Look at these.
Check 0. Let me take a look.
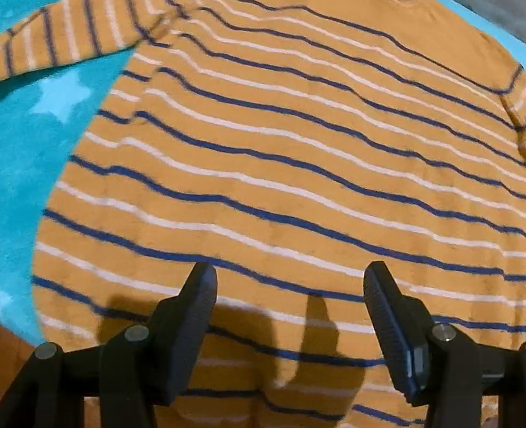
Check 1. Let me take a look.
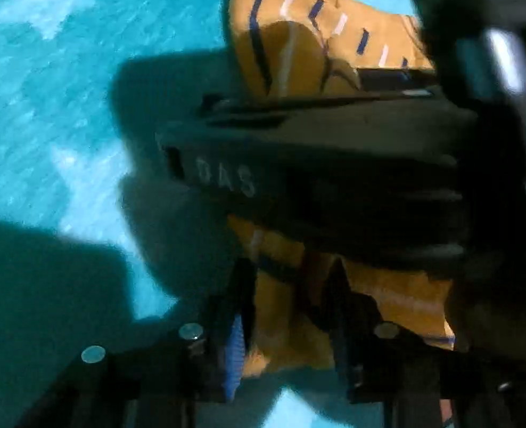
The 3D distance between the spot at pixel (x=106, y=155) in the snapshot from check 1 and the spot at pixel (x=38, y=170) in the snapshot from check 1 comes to 30 mm.
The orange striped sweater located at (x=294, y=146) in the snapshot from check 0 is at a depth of 215 mm.
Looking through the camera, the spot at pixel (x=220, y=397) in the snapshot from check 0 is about 164 mm away.
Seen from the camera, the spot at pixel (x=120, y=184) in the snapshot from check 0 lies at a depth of 184 mm.
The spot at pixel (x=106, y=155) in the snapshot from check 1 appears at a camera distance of 120 mm.
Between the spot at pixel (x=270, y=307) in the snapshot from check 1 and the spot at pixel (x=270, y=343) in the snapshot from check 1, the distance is 17 mm.
